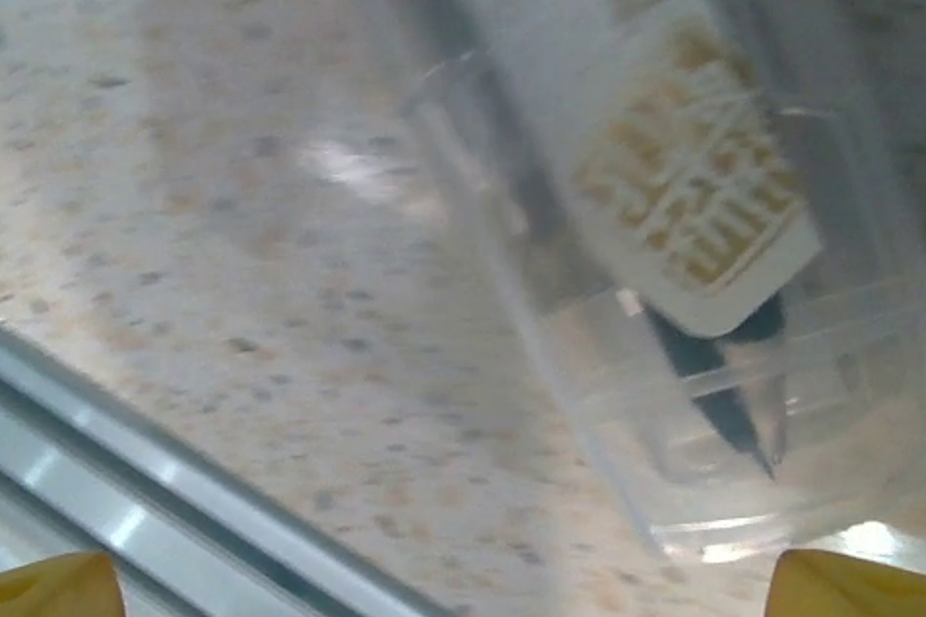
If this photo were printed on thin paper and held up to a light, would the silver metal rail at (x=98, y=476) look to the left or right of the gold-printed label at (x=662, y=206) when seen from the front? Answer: Left.
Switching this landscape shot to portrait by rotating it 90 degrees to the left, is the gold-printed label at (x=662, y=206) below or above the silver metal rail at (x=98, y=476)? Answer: Above.
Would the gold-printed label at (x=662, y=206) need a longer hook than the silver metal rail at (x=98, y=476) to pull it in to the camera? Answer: No.
